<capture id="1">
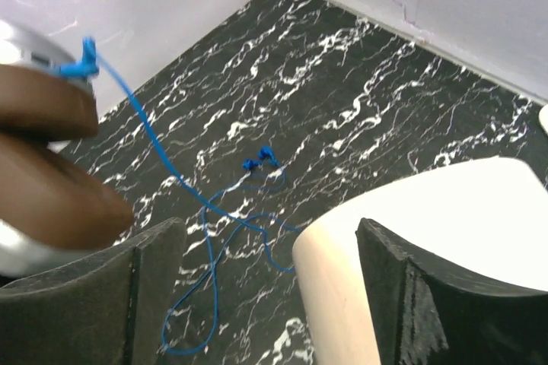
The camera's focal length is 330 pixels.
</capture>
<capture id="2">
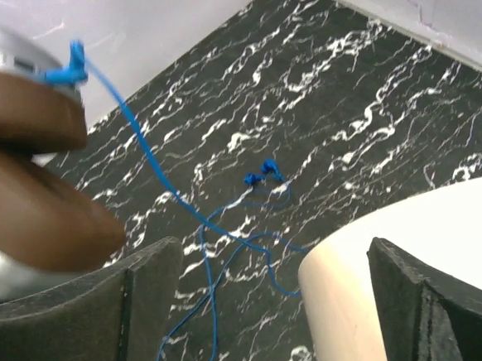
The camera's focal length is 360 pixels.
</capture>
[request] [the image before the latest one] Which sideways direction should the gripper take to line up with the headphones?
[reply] left
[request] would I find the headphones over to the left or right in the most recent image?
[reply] left
